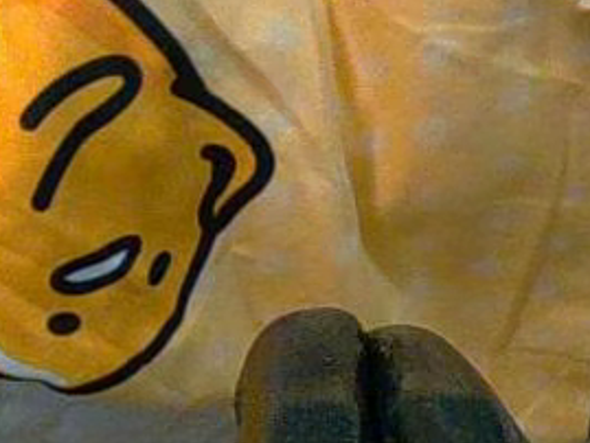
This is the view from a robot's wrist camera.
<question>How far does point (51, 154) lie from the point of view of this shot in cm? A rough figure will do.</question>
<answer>About 25 cm.</answer>
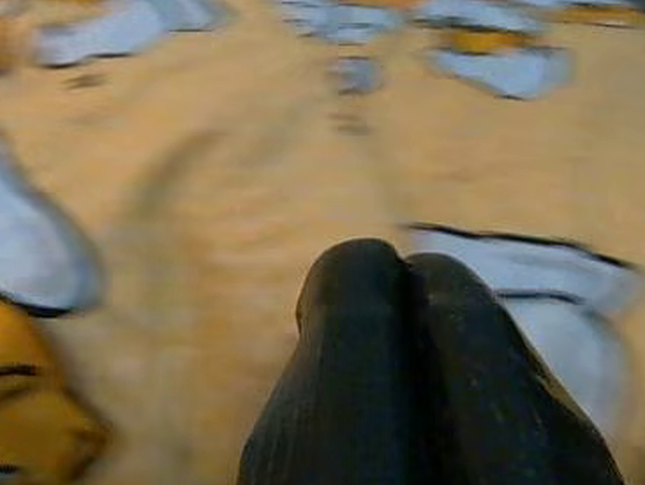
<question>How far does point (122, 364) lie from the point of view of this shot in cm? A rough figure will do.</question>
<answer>About 39 cm.</answer>
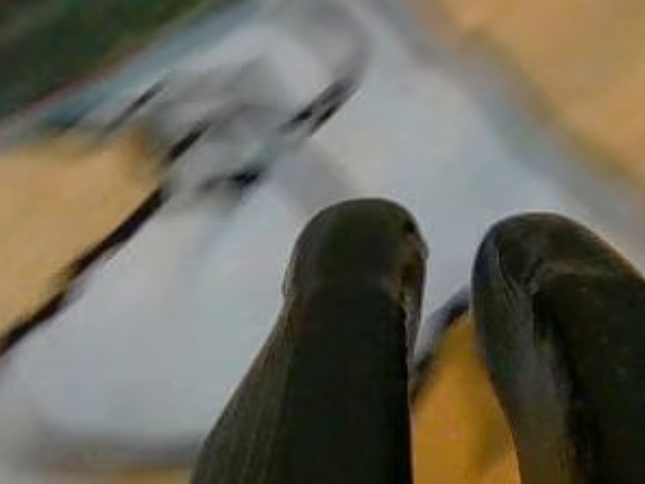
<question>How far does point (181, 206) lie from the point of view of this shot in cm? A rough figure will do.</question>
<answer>About 29 cm.</answer>
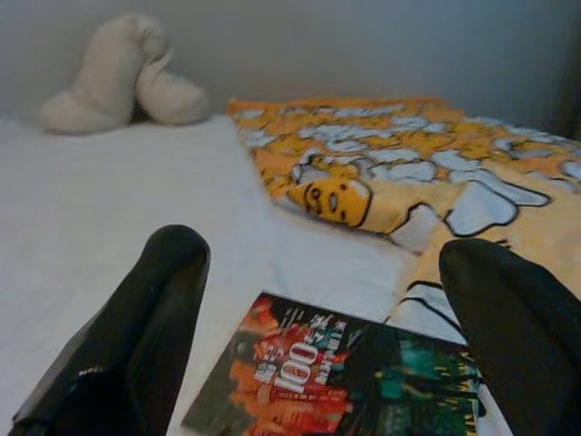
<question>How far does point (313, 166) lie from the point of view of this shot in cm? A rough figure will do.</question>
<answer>About 70 cm.</answer>
